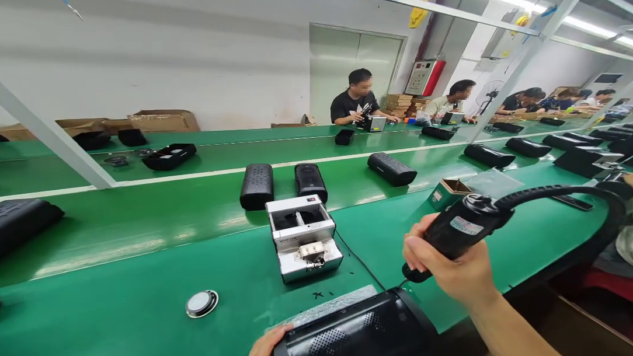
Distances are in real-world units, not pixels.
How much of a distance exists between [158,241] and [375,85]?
200.06 inches

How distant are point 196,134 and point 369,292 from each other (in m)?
1.68

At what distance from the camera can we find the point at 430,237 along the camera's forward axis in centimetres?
20.0

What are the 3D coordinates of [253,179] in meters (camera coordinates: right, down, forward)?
(-0.202, 0.006, 0.606)

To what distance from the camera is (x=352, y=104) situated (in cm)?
183.0

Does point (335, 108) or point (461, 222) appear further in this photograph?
point (335, 108)

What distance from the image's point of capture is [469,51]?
273.3 cm

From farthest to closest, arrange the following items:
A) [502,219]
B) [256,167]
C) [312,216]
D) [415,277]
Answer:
[256,167]
[312,216]
[415,277]
[502,219]

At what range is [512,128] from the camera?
1912 mm

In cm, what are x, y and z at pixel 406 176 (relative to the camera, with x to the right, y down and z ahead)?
(37.5, -1.1, 74.7)

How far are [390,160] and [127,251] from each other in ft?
2.99

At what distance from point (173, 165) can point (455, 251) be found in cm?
105.7

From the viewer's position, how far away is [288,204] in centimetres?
42.4

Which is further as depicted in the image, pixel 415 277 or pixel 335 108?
pixel 335 108

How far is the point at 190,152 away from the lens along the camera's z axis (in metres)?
0.97

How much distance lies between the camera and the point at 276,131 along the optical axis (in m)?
1.68

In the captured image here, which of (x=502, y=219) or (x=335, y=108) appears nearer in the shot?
(x=502, y=219)

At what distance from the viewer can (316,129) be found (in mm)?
1856

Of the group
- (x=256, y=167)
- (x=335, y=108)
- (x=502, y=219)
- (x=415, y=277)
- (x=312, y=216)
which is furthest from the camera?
(x=335, y=108)

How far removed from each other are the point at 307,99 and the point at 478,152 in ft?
10.50

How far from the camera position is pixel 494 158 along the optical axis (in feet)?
3.13

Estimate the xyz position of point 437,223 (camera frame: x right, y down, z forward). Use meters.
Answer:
(0.130, 0.065, 0.191)

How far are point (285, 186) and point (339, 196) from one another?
0.24 meters
